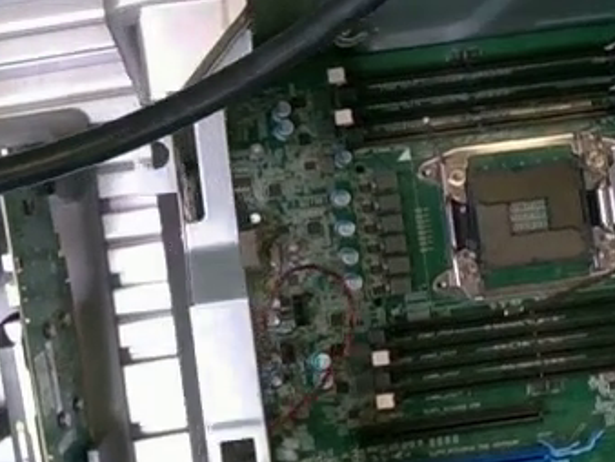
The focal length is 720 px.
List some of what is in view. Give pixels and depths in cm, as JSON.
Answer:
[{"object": "ram", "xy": [537, 351], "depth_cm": 36.7}]

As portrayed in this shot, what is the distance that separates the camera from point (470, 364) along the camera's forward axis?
1.193 feet

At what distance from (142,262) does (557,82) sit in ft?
0.749

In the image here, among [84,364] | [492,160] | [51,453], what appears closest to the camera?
[51,453]

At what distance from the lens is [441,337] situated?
362 mm

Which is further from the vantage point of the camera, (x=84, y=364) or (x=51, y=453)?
(x=84, y=364)

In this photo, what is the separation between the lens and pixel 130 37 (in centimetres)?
22.2

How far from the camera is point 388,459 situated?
1.170ft

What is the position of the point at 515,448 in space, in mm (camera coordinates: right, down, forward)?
(101, 107, 362)

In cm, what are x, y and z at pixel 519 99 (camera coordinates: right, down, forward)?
(10.4, -6.5, 37.5)

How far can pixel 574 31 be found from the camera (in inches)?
15.06

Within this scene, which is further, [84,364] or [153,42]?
[84,364]

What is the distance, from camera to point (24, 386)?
27.6cm

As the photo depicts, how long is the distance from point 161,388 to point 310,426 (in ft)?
0.259

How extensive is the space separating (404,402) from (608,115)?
0.177 m

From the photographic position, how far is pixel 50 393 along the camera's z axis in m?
0.291

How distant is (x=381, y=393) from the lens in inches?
13.86

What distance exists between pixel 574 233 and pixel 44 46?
0.946 ft
